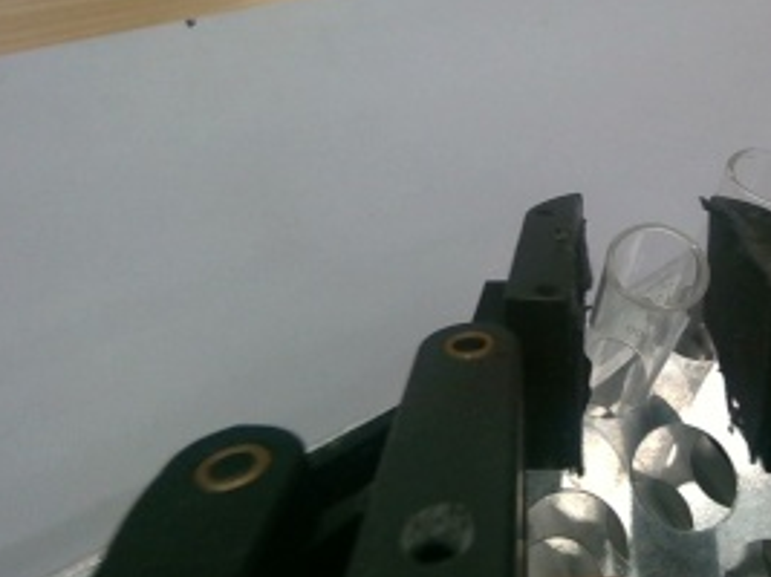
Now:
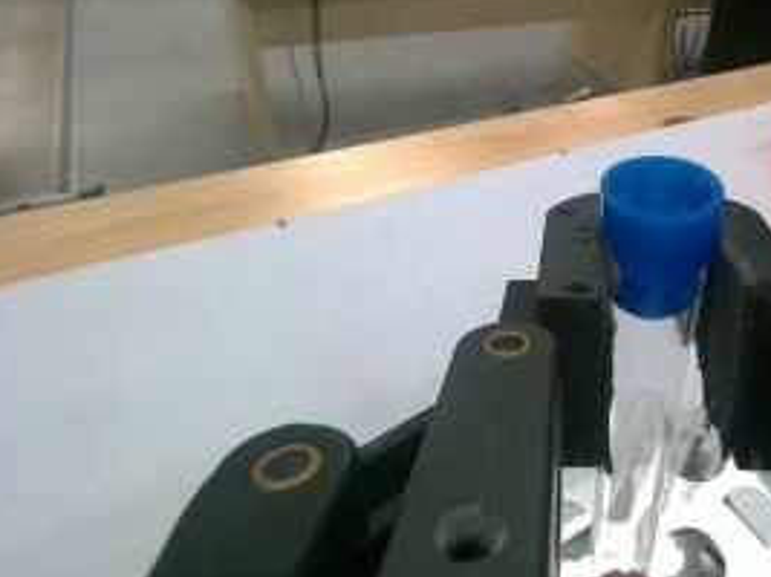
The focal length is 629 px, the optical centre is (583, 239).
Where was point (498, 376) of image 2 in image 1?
on the gripper
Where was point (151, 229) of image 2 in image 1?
[33, 29]
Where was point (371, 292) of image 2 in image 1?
[301, 108]
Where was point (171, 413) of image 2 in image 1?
[38, 251]
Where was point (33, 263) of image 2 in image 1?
out of view
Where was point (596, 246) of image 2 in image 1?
on the gripper
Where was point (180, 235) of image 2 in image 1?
[71, 37]
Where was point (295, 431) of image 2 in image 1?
on the gripper
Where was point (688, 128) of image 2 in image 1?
out of view
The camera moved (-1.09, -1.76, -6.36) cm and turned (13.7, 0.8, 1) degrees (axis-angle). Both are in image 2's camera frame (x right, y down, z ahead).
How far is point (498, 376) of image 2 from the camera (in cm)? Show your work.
Match in image 1: it moves with the camera, so can't triangulate
Depth ≈ 6.8 cm
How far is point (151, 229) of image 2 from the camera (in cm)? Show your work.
Match in image 1: (33, 29)
Lens distortion: small
Without the rotation = (33, 29) rotated by (-13.7, -0.8, -1) degrees = (42, 194)
Disparity in x = 42 - 151 = -109 px
Pixels from centre = 42 - 583 = -541 px
Depth = (focal length · move right - pixels from centre · move ahead) / disparity = (629 · (-1.09) - (-541) · (-6.36)) / (-109) = (-685.61 - 3440.76) / (-109) = -4126.37 / (-109) = 37.9 cm
